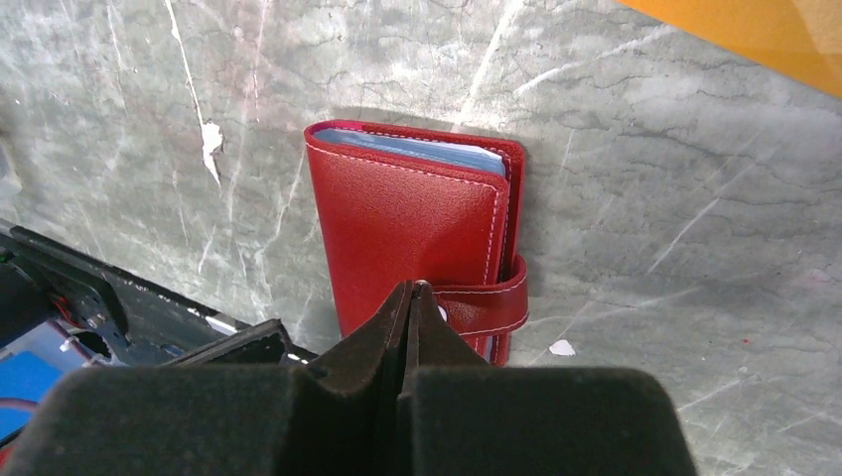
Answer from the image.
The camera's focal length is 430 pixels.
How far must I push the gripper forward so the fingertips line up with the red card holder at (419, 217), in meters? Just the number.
0.015
